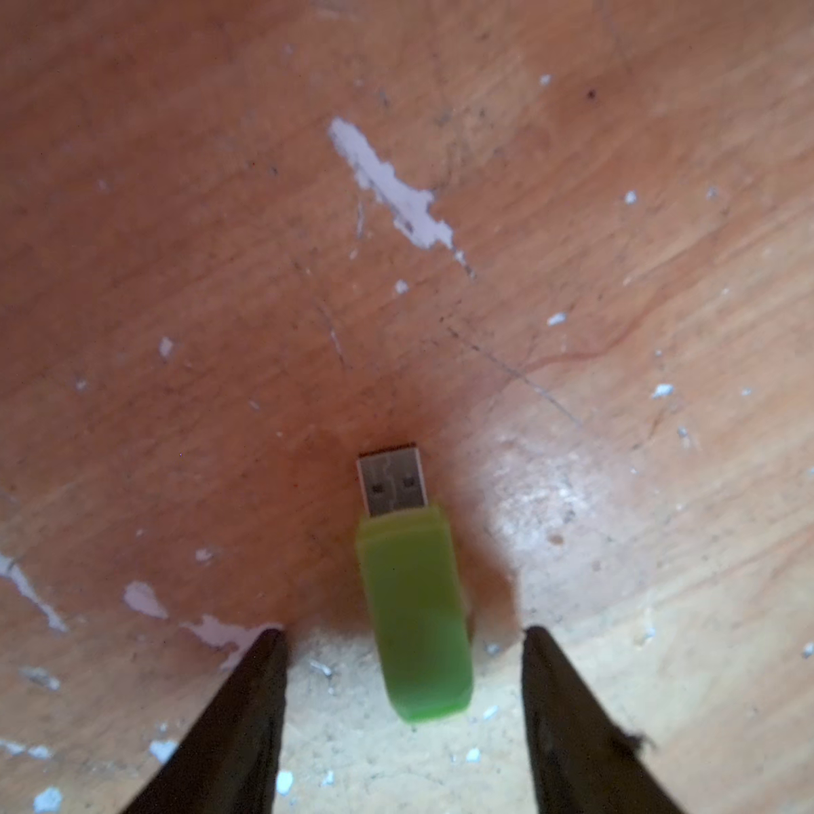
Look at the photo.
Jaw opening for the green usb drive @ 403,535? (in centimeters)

Approximately 1.7 cm.

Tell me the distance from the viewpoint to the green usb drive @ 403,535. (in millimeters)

Depth: 85 mm.

